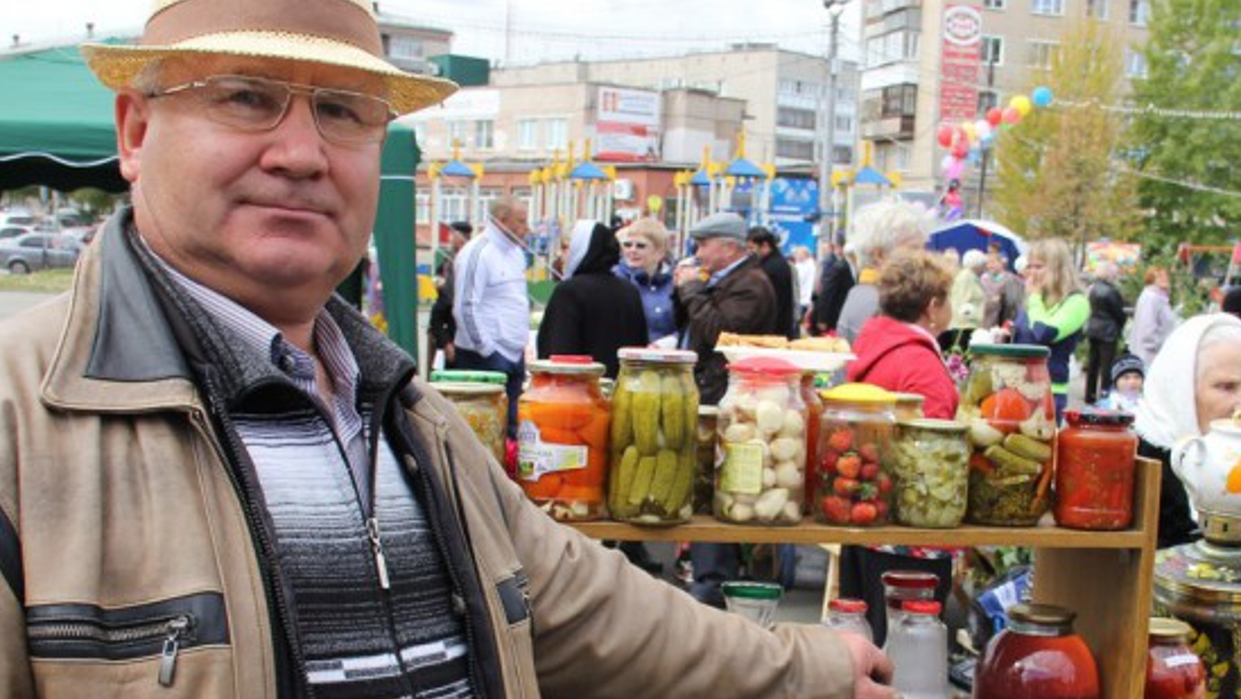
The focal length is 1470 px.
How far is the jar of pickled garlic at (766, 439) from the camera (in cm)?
236.9
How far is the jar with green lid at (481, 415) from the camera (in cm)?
234.6
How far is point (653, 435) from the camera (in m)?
2.32
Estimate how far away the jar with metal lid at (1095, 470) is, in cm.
249.4
